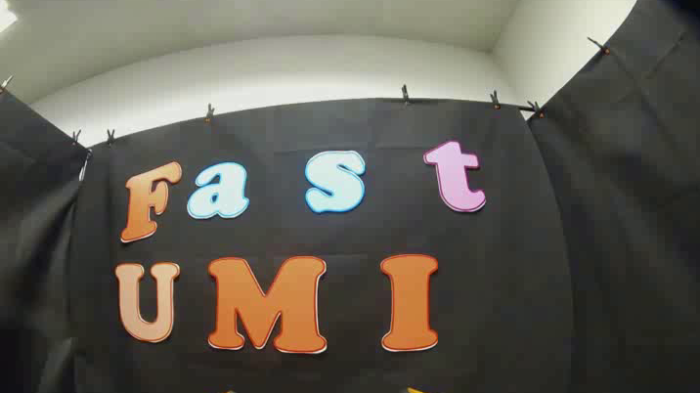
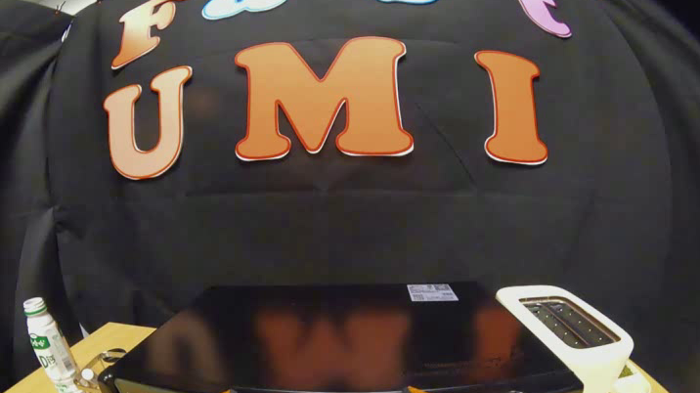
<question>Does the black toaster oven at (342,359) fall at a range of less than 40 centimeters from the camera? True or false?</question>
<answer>True</answer>
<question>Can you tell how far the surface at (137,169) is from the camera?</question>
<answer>63 centimeters</answer>
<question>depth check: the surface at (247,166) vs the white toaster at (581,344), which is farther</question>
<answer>The surface at (247,166)</answer>
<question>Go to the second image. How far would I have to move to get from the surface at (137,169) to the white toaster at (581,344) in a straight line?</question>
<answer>86 centimeters</answer>
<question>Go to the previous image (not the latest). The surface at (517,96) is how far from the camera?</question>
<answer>191 centimeters</answer>
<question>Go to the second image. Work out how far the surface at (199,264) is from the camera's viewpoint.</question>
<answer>62 centimeters</answer>
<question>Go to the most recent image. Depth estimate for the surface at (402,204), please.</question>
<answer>59 centimeters</answer>
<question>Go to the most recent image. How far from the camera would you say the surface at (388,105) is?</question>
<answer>59 centimeters</answer>
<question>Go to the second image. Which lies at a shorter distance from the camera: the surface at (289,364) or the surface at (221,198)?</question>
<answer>The surface at (289,364)</answer>
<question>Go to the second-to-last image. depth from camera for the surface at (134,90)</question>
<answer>181 centimeters</answer>
